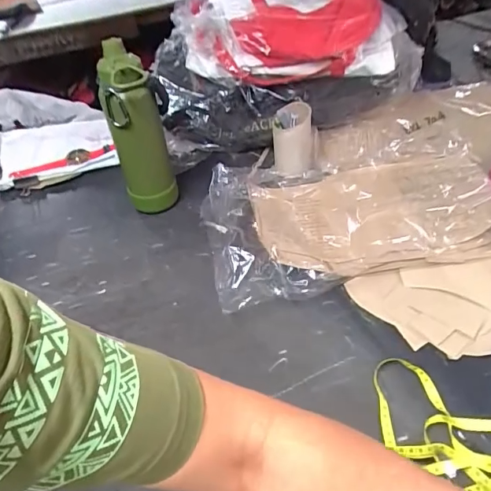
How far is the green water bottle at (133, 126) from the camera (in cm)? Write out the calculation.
Opposite edges: (114, 37), (168, 209)
Real size ≈ 32.9 cm
Size in the image = √((168 - 114)² + (209 - 37)²) = 180 px
Focal length ≈ 440 px
Depth = focal length × real size / size in the image = 440 × 32.9 / 180 = 80.4 cm
